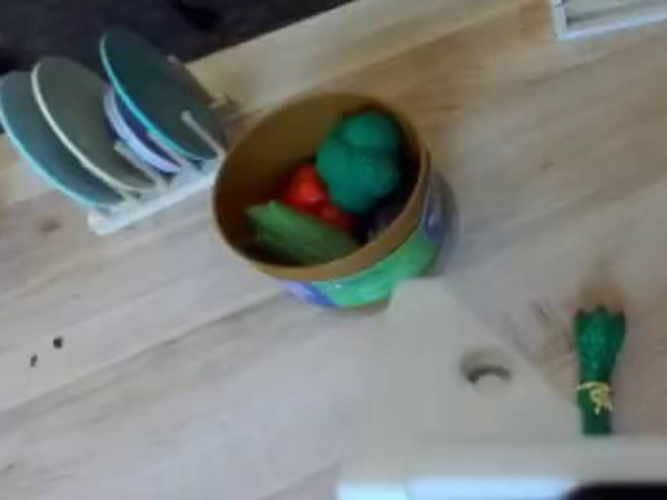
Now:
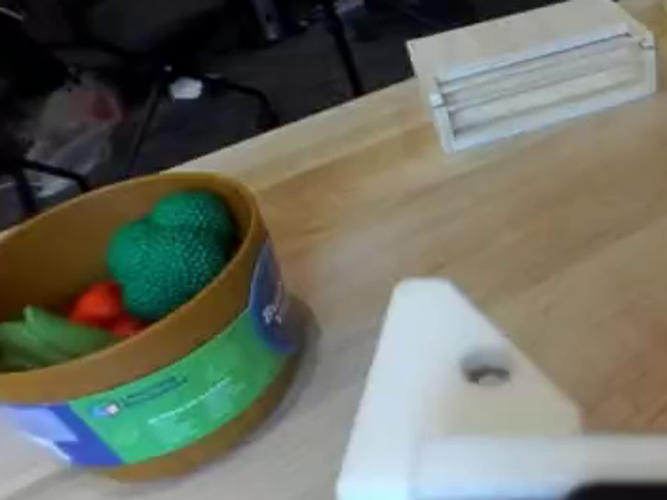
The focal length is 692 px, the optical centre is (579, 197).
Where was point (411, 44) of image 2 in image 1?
out of view
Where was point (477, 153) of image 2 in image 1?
[586, 44]
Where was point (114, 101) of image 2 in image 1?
out of view
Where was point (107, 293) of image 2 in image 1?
[317, 188]
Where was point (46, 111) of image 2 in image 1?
out of view
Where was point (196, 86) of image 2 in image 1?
out of view
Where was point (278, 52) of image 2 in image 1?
out of view
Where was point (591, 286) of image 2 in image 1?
out of view
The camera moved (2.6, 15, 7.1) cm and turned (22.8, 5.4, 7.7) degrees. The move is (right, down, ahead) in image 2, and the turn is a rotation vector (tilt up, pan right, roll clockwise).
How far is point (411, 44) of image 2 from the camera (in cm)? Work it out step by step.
In image 1: out of view, so can't triangulate
Depth by eye ~ 58.9 cm
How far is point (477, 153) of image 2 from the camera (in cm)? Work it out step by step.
In image 1: (586, 44)
Lens distortion: small
Corrected for the turn = (586, 44) rotated by (-22.8, -5.4, -7.7) degrees = (518, 327)
Shift in y = 327 - 153 = 174 px
Pixels from centre = 327 - 197 = 130 px
Depth = (focal length * move down - pixels from centre * move ahead) / shift = (692 * 15 - 130 * 7.1) / 174 = (10380 - 923) / 174 = 9457 / 174 = 54.4 cm
